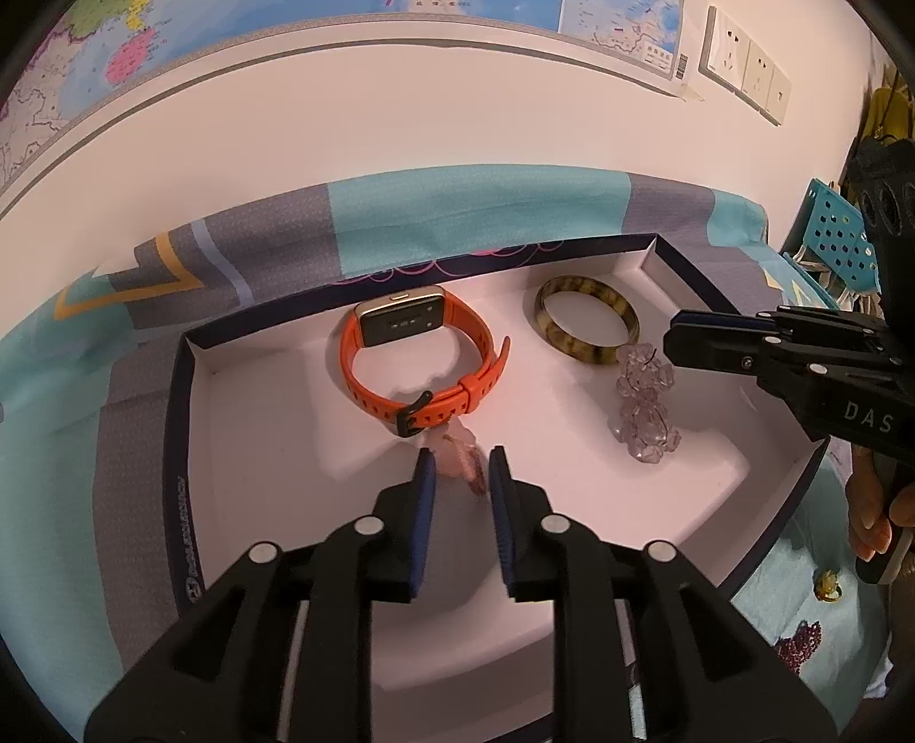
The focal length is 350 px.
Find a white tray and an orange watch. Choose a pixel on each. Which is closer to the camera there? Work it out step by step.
White tray: pixel (287, 460), depth ≈ 12.4 cm
Orange watch: pixel (379, 320), depth ≈ 15.4 cm
Comparison: 12.4 < 15.4
Closer: white tray
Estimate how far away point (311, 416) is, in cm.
13.8
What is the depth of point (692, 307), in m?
0.200
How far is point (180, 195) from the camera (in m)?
0.150
